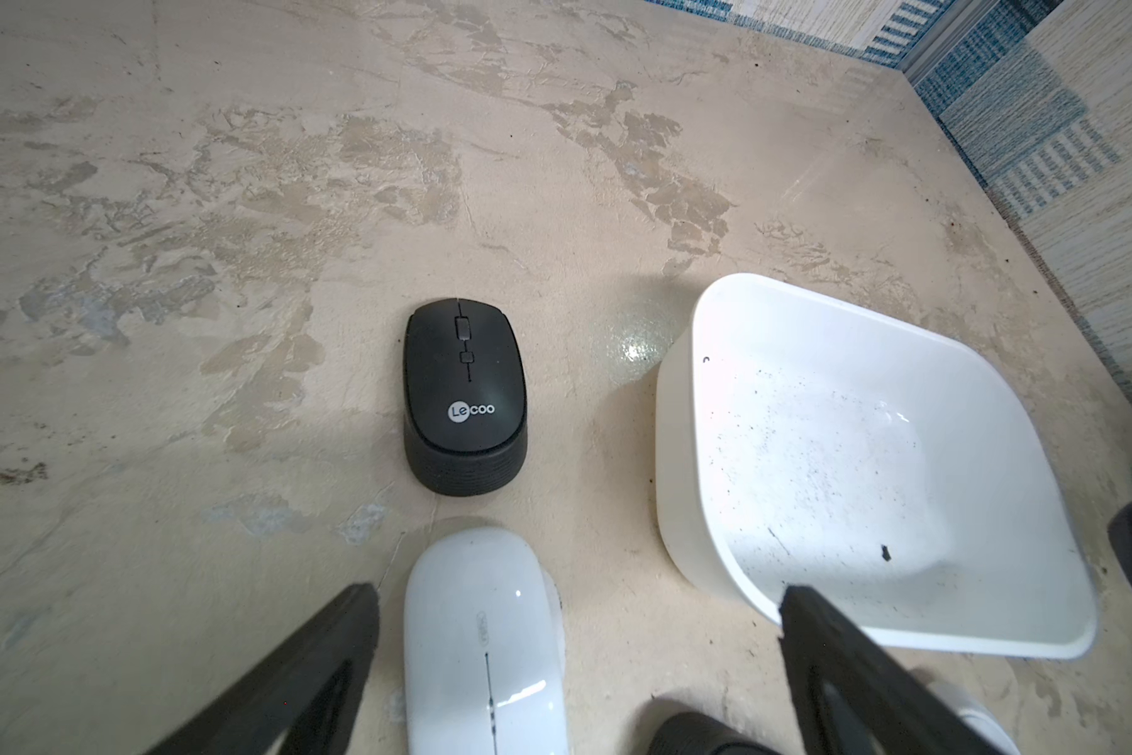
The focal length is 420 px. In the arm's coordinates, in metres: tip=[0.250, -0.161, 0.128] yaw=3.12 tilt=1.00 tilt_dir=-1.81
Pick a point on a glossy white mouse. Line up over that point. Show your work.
Glossy white mouse: at (483, 640)
Going straight down, the gripper lands at: (518, 608)
Error right in the picture ≈ -0.012 m
Error up in the picture ≈ -0.010 m
Picture right, in the arm's axes = (cos(yaw), sin(yaw)) = (cos(3.12), sin(3.12)) = (-1.000, 0.022)
Picture up, in the arm's axes = (-sin(yaw), cos(yaw)) = (-0.022, -1.000)
Move = error right × picture right + error up × picture up = -0.012 × (-1.000, 0.022) + (-0.010) × (-0.022, -1.000) = (0.012, 0.010) m
Target = tip + move = (0.250, -0.161) + (0.012, 0.010) = (0.262, -0.151) m
Distance to move = √(0.012² + 0.010²) = 0.016 m
Lined up before moving (within 0.02 m)? 0.016 < 0.02, so yes
